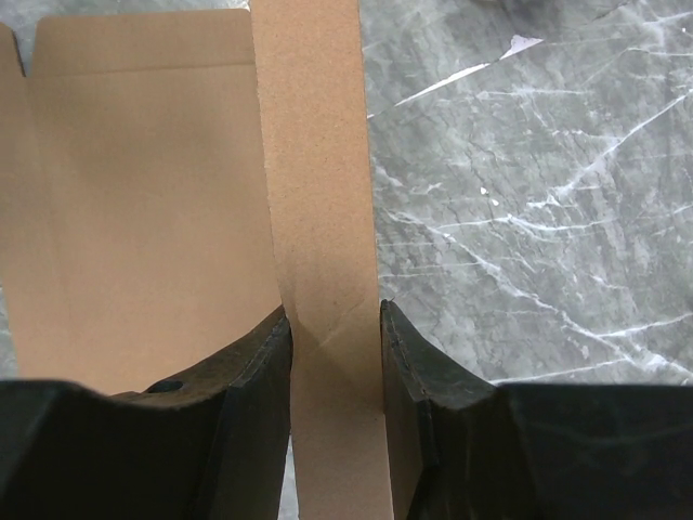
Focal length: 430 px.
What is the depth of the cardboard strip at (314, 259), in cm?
12.4
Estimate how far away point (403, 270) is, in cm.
26.2
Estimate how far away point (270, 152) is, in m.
0.116
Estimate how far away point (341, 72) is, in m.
0.117
